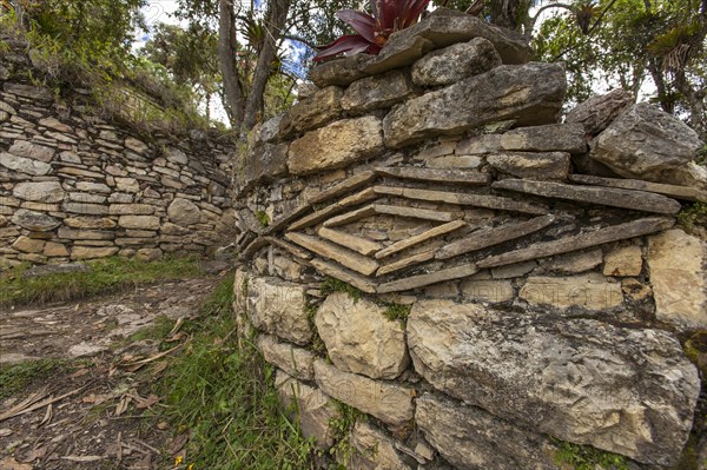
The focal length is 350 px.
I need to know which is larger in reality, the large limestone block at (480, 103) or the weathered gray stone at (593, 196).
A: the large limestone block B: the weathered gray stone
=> A
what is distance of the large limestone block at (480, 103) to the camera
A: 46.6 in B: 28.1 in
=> A
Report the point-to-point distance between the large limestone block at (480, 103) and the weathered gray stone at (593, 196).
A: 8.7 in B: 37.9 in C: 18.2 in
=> C
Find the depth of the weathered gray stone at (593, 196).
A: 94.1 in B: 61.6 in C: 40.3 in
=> C
